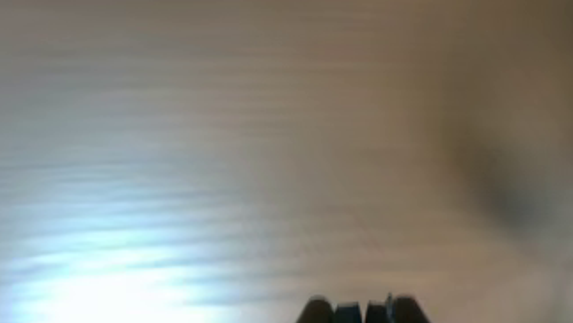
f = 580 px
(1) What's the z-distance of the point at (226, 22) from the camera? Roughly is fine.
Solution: 20 centimeters
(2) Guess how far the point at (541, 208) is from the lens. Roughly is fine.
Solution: 27 centimeters
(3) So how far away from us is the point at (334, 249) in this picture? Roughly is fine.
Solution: 24 centimeters
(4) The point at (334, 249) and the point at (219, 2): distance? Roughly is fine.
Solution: 11 centimeters
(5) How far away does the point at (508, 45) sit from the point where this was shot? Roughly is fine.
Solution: 24 centimeters
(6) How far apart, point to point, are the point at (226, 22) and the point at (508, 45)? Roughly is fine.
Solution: 12 centimeters
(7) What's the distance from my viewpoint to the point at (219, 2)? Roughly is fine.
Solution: 20 centimeters
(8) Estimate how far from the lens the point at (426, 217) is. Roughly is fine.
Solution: 25 centimeters
